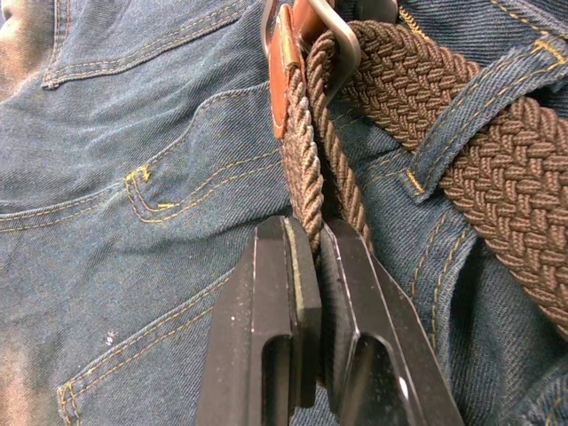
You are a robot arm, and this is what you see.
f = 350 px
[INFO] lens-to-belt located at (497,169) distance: 8.3 cm
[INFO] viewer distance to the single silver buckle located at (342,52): 10.0 cm
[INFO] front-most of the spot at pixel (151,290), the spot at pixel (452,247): the spot at pixel (452,247)
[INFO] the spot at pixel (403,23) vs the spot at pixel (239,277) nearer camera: the spot at pixel (239,277)
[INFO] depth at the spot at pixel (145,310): 14.9 cm
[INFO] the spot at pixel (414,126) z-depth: 10.4 cm
